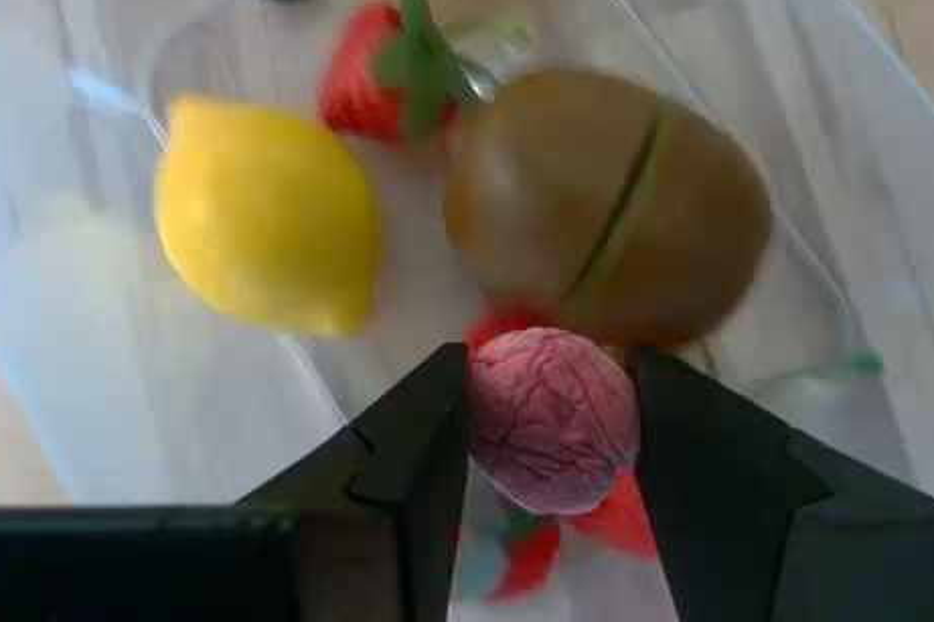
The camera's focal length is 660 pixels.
I'm wondering whether the strawberry at x=394, y=88 is less wide than 20 millimetres.
Nope
I'm wondering whether the lemon at x=262, y=199 is less wide than 20 millimetres.
Nope
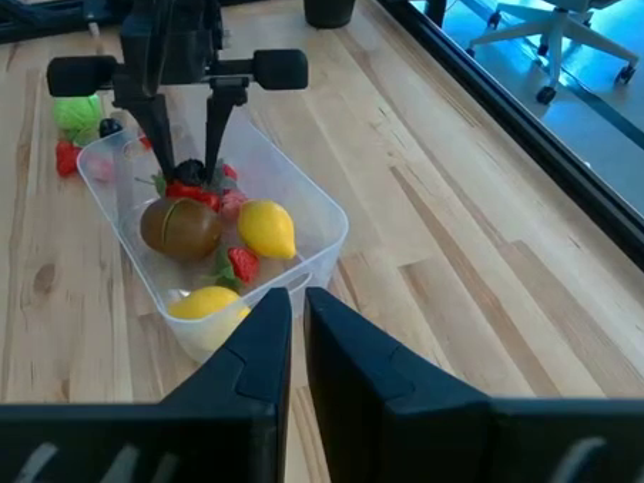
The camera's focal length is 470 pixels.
I'm wondering whether the yellow lemon at x=265, y=221 is less wide than 30 millimetres.
Nope
I'm wondering whether the brown oval toy is less wide than 27 millimetres.
Nope
